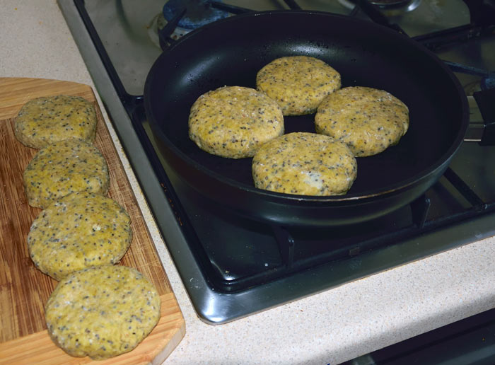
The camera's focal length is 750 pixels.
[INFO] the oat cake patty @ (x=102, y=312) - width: 8.5cm
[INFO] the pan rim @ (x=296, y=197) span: 24.4cm
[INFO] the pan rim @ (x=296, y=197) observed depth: 55.6cm
